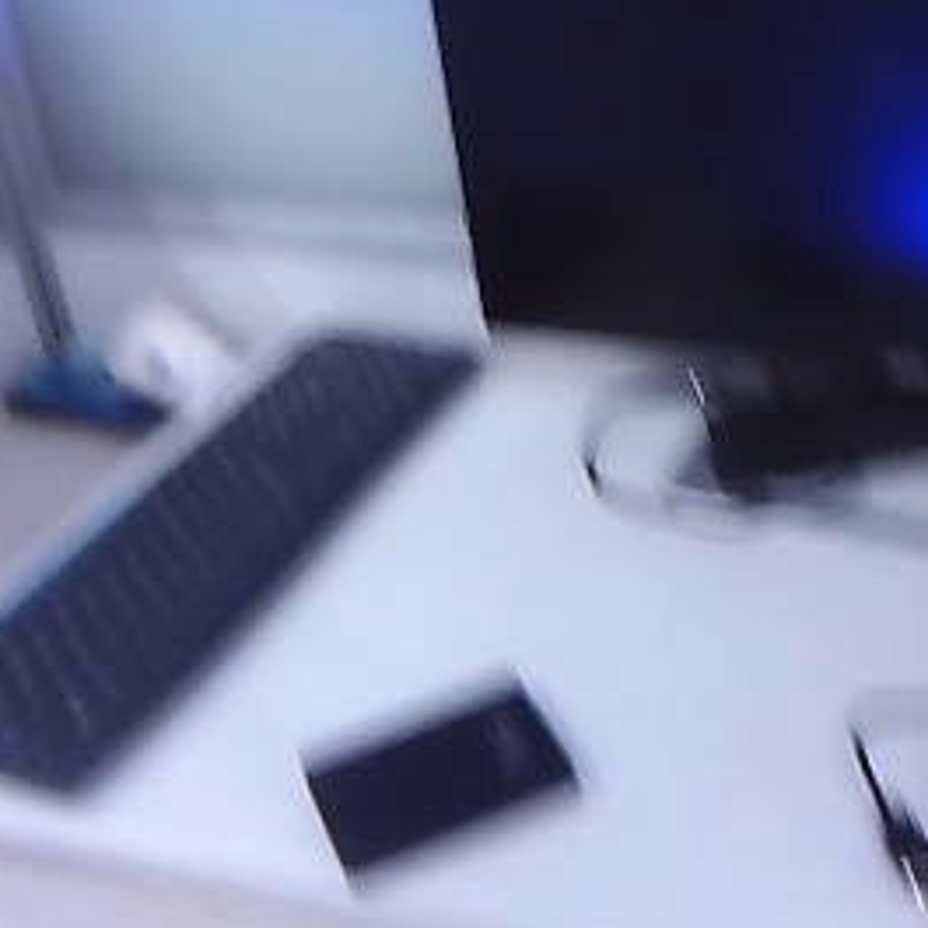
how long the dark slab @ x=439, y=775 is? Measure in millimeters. about 119 millimeters
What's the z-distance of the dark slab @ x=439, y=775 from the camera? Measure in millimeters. about 775 millimeters
